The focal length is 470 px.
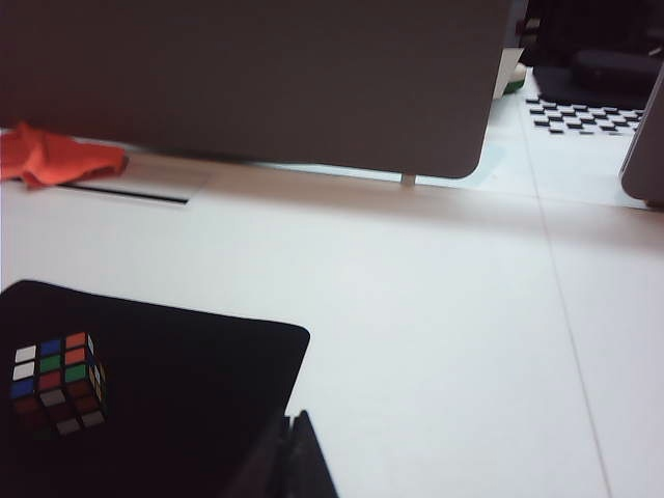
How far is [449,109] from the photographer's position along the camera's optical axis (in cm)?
65.8

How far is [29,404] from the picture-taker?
36.6cm

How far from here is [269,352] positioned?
473 millimetres

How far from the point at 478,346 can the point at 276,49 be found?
1.557 ft

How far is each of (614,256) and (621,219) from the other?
10.4 cm

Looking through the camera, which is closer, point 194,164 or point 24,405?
point 24,405

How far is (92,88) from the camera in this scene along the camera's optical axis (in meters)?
0.770

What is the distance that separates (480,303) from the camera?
0.538 m

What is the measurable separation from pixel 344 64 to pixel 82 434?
1.740ft

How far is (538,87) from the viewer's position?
3.752 ft

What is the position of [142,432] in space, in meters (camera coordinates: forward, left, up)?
(0.402, 0.166, -0.156)

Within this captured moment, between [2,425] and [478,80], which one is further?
[478,80]

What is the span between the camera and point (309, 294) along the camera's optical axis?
549 mm

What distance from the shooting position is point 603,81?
1086mm

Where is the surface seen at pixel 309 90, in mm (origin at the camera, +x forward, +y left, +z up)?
(686, 41, 228)

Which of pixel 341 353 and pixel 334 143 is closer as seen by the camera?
pixel 341 353

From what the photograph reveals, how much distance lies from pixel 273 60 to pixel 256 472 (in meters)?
0.669
